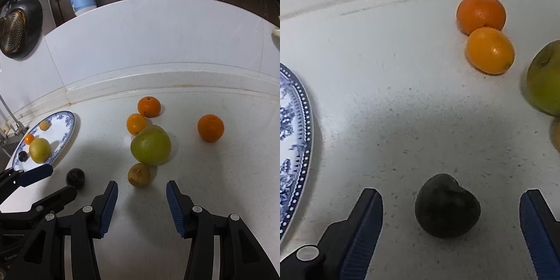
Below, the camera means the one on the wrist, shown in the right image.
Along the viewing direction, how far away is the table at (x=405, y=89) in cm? 20.9
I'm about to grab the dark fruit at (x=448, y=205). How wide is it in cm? 2.9
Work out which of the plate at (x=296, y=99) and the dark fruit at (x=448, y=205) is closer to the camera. dark fruit
